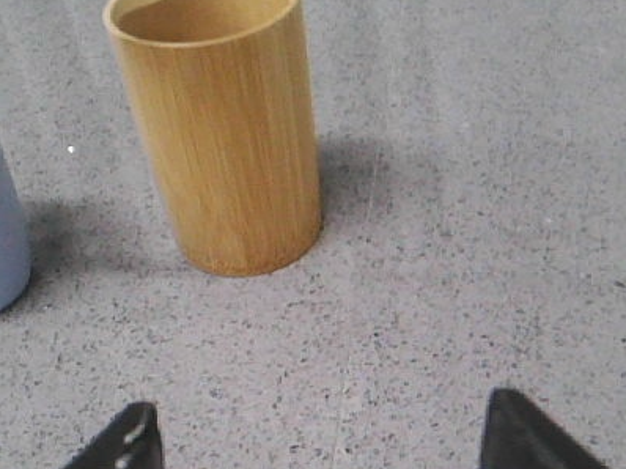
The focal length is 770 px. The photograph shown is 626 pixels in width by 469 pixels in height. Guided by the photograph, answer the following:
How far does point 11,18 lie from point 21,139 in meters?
0.174

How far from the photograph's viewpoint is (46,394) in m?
0.342

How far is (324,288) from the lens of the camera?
373 millimetres

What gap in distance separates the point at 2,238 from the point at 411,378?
196 mm

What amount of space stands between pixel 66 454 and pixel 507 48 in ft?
1.244

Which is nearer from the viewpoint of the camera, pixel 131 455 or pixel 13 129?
pixel 131 455

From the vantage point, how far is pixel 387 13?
575 mm

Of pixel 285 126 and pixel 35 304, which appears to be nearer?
pixel 285 126

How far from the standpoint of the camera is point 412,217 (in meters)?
0.407

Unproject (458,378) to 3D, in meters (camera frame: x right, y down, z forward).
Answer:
(0.062, 0.061, 0.328)

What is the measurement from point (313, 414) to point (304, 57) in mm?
152

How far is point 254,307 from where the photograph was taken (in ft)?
1.208

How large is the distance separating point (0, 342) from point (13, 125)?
0.618ft

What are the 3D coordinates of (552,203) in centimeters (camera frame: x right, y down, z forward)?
(12.6, -1.6, 40.5)

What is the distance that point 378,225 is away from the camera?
404 millimetres

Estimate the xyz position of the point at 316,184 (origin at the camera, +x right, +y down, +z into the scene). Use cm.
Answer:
(0.2, -2.5, 38.5)

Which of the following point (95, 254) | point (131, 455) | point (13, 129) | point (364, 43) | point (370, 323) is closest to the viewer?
point (131, 455)

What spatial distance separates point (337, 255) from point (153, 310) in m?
0.094

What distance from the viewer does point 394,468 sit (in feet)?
0.985

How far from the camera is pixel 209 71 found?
30.2cm

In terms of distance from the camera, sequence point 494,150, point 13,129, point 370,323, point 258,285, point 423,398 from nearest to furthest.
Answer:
point 423,398 → point 370,323 → point 258,285 → point 494,150 → point 13,129

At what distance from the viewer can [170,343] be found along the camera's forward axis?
1.170ft

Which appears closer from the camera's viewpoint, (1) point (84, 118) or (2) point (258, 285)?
(2) point (258, 285)
